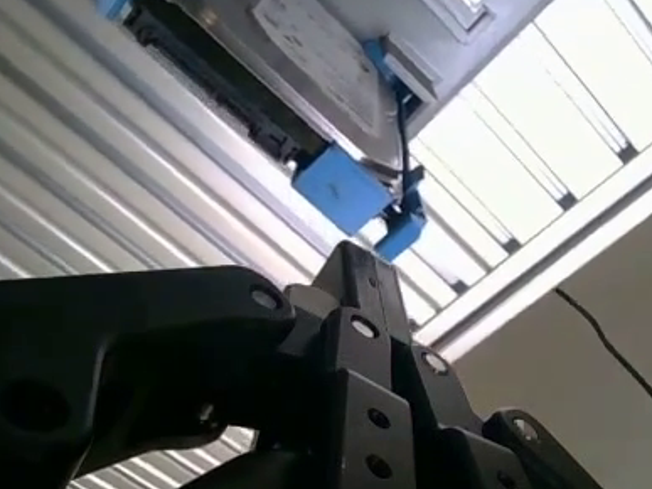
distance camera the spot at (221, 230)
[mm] 391 millimeters.
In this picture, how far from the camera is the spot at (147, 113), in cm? It's roughly 36.1 centimeters from the lens.
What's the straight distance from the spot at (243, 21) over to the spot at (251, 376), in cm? About 13.9 centimeters.
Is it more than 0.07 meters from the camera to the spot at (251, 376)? Yes
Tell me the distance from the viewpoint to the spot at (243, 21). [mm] Looks like 211 millimeters.
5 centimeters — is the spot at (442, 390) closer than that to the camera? No
